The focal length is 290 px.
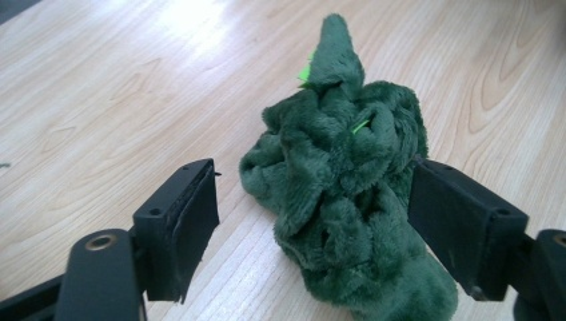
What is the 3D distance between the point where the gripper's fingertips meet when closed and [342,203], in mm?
22

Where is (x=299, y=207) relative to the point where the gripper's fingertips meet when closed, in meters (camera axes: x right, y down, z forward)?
(-0.002, 0.013, 0.014)

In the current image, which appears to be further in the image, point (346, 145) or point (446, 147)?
point (446, 147)

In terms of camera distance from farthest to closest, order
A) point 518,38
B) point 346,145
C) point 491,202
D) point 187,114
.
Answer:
point 518,38 > point 187,114 > point 346,145 > point 491,202

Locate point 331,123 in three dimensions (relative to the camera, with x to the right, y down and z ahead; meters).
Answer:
(0.022, -0.017, 0.134)

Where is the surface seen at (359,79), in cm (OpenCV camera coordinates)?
(4.0, -4.3, 15.2)

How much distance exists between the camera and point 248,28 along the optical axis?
0.296 meters

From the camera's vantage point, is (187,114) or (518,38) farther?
(518,38)

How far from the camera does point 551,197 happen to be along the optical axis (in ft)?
0.662

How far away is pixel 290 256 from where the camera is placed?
0.169m

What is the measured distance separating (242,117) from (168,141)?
6.4 centimetres

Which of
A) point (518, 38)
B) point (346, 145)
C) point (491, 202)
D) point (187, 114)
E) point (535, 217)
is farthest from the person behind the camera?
point (518, 38)

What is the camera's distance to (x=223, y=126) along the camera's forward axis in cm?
24.3

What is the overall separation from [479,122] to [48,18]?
17.68 inches

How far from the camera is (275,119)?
185 mm

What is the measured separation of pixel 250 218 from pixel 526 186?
20.0 cm

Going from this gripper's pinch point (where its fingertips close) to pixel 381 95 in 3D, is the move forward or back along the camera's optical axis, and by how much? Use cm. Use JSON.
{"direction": "forward", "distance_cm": 4.6}

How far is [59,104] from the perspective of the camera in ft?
0.862

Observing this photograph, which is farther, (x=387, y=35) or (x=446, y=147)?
(x=387, y=35)

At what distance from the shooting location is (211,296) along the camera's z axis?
0.185 meters

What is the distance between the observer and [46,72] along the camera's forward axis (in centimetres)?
28.3

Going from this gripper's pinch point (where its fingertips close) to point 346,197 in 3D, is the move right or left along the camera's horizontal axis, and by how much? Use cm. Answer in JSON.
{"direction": "right", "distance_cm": 1.8}

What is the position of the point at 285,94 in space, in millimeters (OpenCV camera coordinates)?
(2, -58, 256)

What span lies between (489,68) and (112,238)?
31.1 centimetres

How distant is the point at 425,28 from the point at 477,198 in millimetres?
272

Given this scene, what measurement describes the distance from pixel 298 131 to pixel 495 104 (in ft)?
0.649

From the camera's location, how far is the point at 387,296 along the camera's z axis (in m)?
0.135
